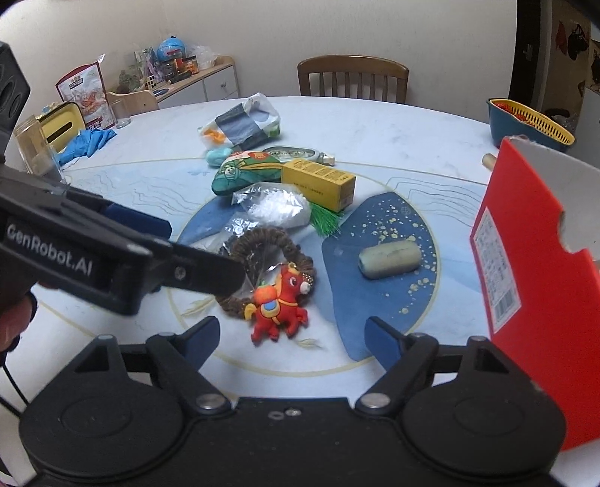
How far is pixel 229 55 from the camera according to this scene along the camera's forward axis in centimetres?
104.5

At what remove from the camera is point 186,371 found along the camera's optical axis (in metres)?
0.067

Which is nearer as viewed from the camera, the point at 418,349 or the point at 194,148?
the point at 418,349

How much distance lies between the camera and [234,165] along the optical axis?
278 millimetres

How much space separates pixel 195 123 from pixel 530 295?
0.605 m

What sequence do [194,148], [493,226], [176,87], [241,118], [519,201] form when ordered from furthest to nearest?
1. [176,87]
2. [194,148]
3. [241,118]
4. [493,226]
5. [519,201]

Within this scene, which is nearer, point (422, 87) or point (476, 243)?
point (476, 243)

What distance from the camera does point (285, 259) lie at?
210mm

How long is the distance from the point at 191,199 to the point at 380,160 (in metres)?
0.245

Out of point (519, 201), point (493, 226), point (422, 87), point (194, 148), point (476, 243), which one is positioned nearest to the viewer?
point (519, 201)

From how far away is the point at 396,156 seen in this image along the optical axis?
0.347 metres

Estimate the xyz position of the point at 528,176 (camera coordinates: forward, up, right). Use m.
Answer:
(0.127, 0.051, 0.151)

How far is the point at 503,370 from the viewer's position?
0.063 meters

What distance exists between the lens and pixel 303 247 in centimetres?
24.4

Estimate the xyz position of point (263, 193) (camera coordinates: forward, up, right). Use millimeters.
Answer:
(245, 55, -27)

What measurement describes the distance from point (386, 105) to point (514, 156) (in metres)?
0.433

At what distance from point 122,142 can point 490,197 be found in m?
0.690

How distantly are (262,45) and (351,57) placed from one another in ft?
1.339

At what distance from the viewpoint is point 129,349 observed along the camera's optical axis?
78mm

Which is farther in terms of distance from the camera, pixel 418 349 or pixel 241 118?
pixel 241 118

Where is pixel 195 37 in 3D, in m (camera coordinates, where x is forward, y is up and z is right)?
(0.983, 1.054, -0.476)

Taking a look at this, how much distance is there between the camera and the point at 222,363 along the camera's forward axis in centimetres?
17.6

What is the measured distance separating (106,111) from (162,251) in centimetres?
84.8
